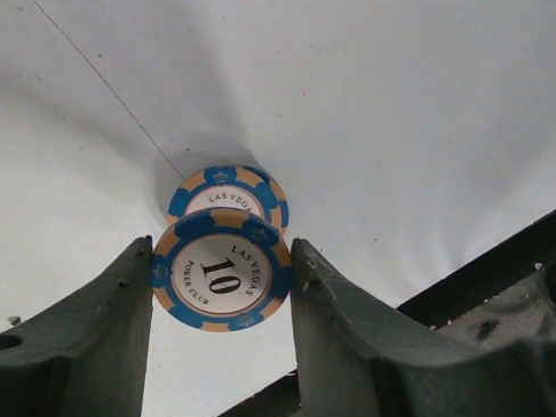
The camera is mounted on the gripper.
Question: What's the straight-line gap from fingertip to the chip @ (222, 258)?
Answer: 0.6 inches

